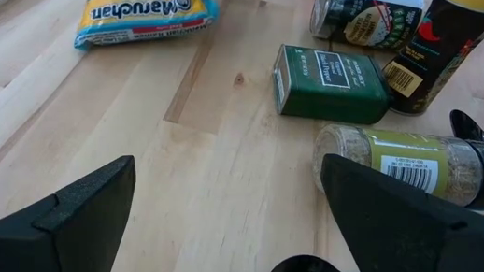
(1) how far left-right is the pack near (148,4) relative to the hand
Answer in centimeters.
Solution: Probably 6.0 centimetres left.
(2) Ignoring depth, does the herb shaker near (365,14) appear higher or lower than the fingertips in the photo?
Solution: The herb shaker near (365,14) is higher in the photo.
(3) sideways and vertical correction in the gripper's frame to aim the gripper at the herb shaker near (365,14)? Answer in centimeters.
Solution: Move 14.5 centimetres right and 4.7 centimetres up.
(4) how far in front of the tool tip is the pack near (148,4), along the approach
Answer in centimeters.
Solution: I'd say 19.7 centimetres.
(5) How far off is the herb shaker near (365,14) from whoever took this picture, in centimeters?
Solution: Depth: 28.6 centimetres.
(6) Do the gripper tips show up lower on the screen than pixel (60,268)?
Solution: No.
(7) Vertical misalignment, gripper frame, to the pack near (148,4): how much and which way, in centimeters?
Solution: 5.6 centimetres up relative to the gripper axis.
